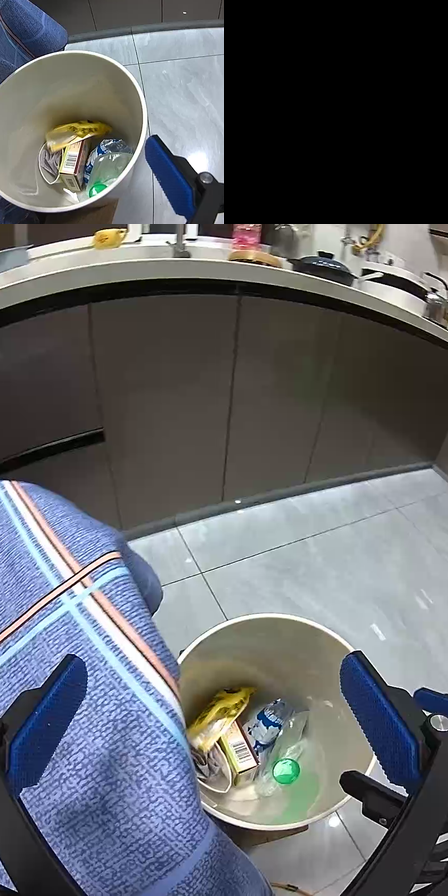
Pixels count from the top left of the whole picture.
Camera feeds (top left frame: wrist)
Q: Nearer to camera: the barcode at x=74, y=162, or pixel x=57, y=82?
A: pixel x=57, y=82
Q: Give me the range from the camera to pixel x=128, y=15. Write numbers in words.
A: eighty-two centimetres
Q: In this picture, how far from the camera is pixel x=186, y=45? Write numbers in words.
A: eighty-five centimetres
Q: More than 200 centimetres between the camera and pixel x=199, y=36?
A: no
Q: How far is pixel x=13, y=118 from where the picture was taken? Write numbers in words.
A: twenty-six centimetres
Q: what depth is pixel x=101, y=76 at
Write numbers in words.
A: twenty-five centimetres
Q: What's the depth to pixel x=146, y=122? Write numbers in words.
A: seventeen centimetres
